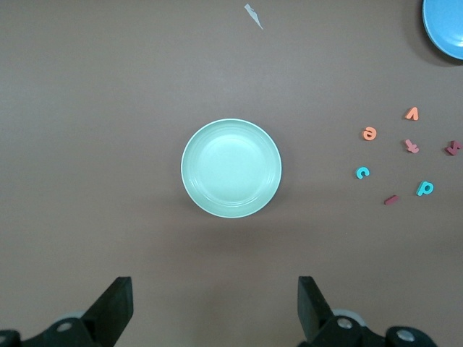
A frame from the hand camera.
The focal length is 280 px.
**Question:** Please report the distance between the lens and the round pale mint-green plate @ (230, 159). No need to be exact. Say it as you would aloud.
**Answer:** fifty-seven centimetres

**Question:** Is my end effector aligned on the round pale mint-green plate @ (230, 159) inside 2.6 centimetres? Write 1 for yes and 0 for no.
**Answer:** 0

